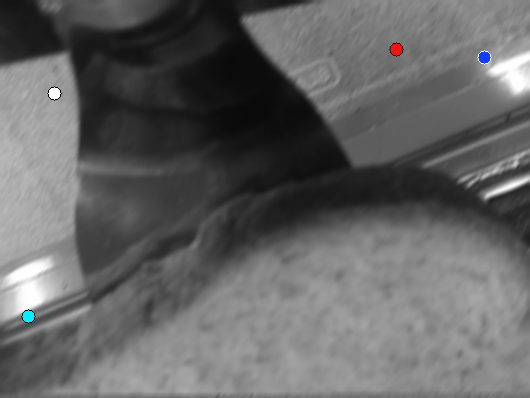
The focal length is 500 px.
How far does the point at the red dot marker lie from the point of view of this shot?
around 23.9cm

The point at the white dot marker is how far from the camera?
around 26.0cm

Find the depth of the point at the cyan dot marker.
around 20.5cm

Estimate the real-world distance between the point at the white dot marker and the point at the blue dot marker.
around 20.3cm

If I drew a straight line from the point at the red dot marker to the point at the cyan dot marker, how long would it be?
around 19.8cm

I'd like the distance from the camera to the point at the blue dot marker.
around 17.4cm

